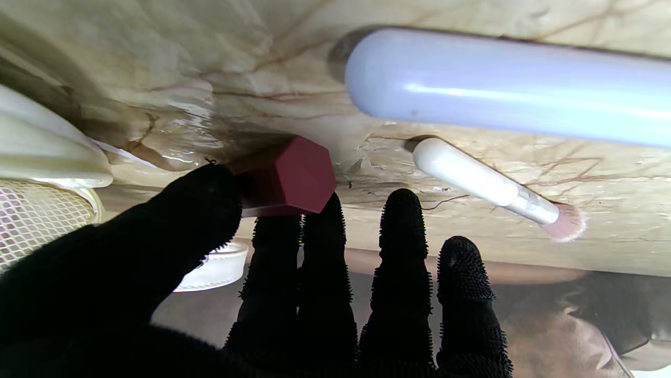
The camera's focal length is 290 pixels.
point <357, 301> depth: 37.0 centimeters
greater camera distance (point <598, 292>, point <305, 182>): point <598, 292>
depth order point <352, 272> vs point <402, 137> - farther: point <352, 272>
